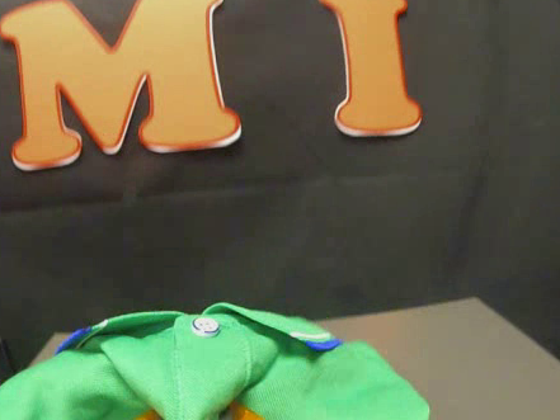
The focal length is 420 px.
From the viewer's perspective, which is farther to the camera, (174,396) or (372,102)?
(372,102)

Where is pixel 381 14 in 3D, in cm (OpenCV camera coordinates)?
(18.9, -38.0, 62.5)

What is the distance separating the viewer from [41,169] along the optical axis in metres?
0.58

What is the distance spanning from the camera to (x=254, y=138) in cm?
62.5

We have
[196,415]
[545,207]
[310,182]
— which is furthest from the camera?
[545,207]

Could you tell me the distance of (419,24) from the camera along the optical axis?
0.64 m

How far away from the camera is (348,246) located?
0.69 metres

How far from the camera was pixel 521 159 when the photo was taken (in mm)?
719

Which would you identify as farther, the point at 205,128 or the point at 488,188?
the point at 488,188

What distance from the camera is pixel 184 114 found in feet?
1.95

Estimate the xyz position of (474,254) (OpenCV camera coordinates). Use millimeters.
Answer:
(379, 88, 740)

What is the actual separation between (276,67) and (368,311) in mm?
496

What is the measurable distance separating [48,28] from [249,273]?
1.862 feet

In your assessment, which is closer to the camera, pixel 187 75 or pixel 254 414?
pixel 254 414

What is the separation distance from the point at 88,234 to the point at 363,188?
45.3 cm

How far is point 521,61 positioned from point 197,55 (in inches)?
24.76

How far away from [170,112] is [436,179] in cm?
45.7

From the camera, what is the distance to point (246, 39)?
1.952 feet

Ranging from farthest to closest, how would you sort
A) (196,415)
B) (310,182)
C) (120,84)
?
(310,182)
(120,84)
(196,415)

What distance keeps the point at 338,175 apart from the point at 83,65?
44.4cm

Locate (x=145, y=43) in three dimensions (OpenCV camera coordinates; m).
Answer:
(-0.190, -0.295, 0.564)

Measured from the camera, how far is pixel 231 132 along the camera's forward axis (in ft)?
2.02

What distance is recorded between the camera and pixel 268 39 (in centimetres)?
60.1
